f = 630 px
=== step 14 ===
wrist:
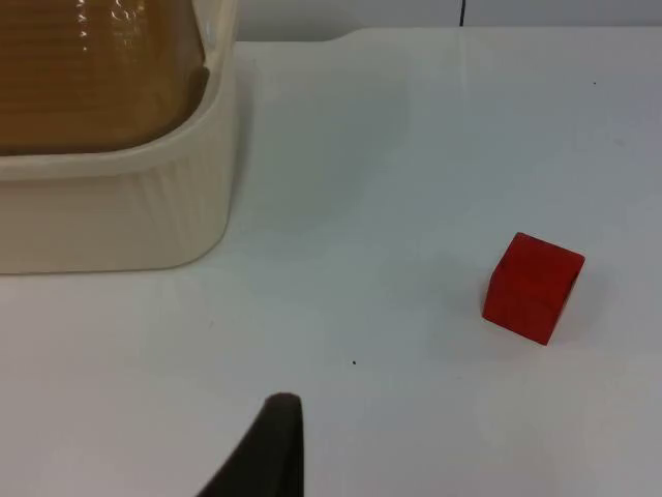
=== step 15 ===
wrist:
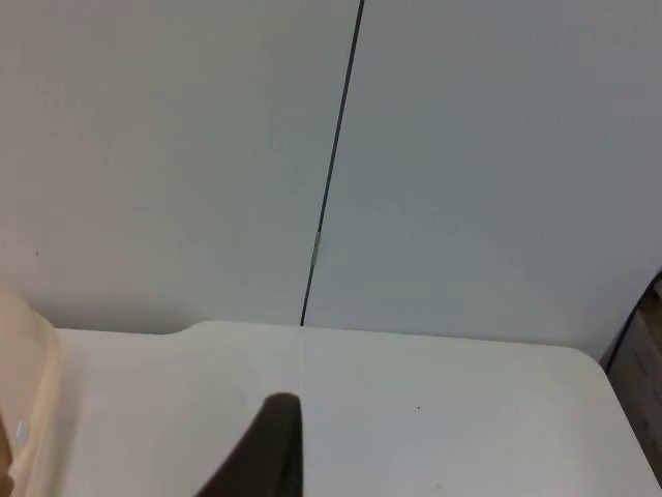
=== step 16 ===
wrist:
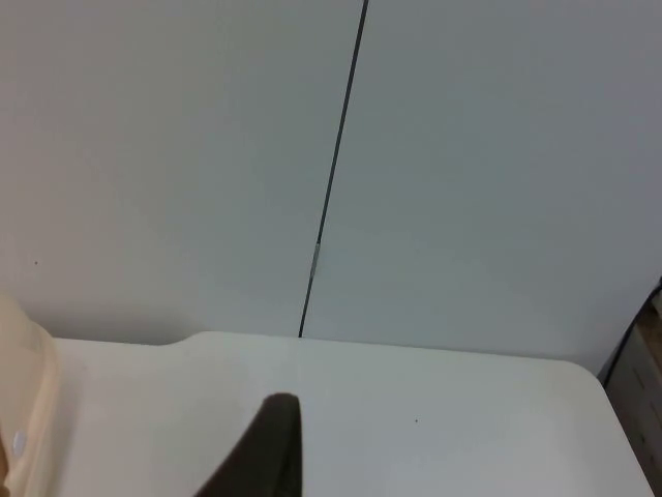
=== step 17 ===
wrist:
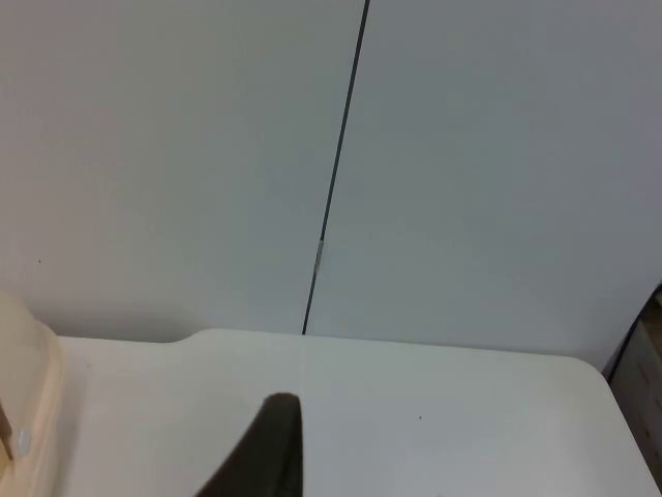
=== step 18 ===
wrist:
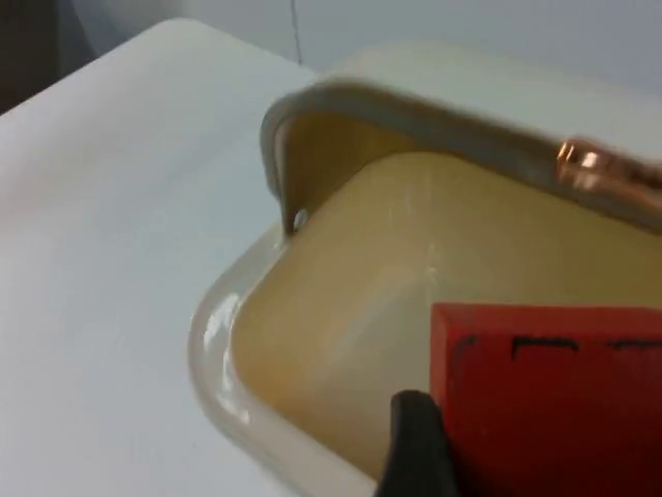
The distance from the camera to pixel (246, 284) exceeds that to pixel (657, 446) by twenty-seven centimetres.
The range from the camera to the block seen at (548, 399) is ten centimetres.
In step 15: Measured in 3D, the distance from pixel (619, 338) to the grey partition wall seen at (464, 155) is thirty-seven centimetres.
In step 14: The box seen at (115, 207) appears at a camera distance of forty-four centimetres.
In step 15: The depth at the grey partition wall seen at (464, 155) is sixty-one centimetres.
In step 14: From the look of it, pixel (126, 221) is forty-five centimetres from the camera.
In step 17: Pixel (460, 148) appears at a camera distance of sixty centimetres.
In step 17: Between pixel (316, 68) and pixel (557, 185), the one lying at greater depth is pixel (557, 185).
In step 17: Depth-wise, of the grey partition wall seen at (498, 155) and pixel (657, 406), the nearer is the grey partition wall seen at (498, 155).
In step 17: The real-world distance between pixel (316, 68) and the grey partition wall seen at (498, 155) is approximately twenty centimetres.
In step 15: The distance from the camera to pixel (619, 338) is eighty-one centimetres.
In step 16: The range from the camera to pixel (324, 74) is fifty-four centimetres.
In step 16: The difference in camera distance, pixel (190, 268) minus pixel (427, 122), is eleven centimetres.
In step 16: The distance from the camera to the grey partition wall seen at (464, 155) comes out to sixty centimetres.
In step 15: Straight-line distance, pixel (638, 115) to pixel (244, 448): sixty centimetres.
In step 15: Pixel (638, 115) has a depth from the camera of fifty-nine centimetres.
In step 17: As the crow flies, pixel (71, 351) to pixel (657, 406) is sixty-eight centimetres.
